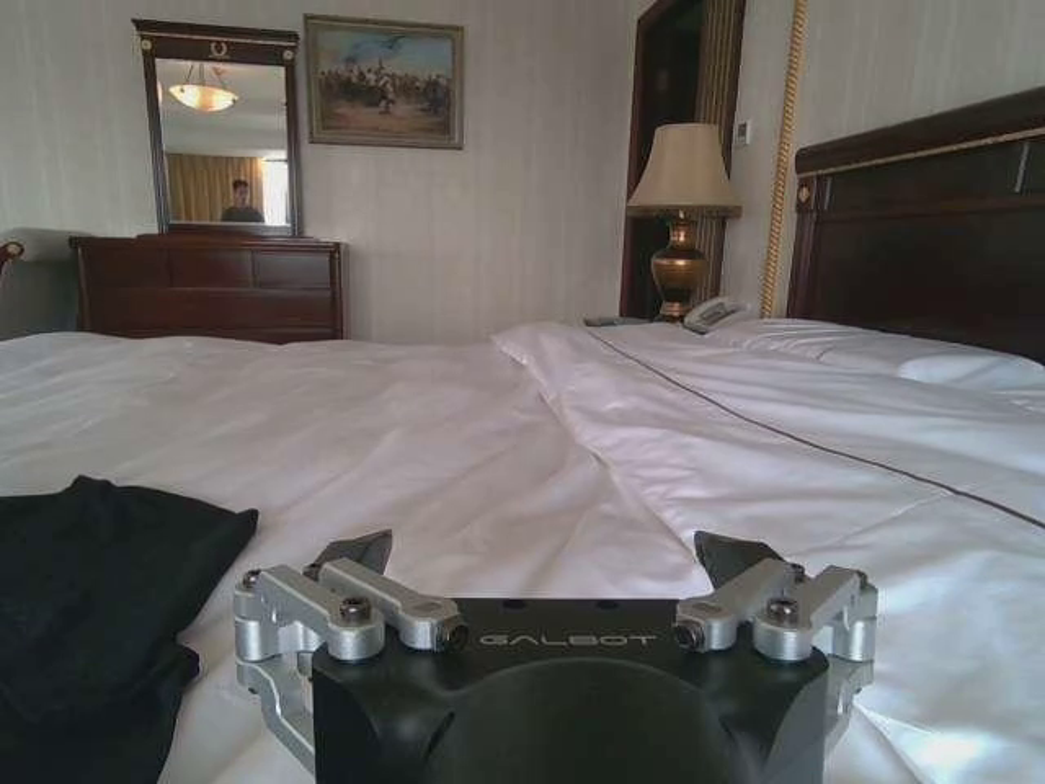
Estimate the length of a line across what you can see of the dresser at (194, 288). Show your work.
Real size ≈ 116.1 cm
Opposite edges: (80, 288), (343, 288)
Apparent size = 343 - 80 = 263 px
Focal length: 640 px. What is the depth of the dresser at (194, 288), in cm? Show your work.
Depth = focal length × real size / apparent size = 640 × 116.1 / 263 = 282.5 cm
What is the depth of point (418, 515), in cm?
58.7
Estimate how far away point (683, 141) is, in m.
2.298
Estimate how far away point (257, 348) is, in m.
1.468
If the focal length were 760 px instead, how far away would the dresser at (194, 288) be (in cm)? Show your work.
Depth = focal length × real size / apparent size = 760 × 116.1 / 263 = 335.5 cm
